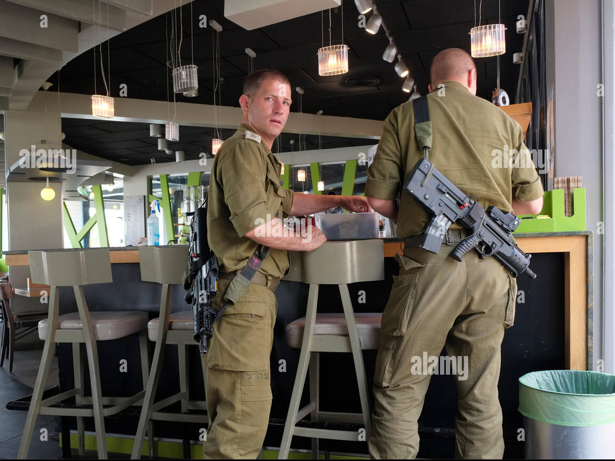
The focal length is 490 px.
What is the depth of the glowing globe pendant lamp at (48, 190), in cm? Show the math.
Opposite edges: (47, 177), (47, 201)
True size: about 32.9 cm
Size in the image = 201 - 177 = 24 px
Depth = focal length * true size / size in the image = 490 * 32.9 / 24 = 671.7 cm
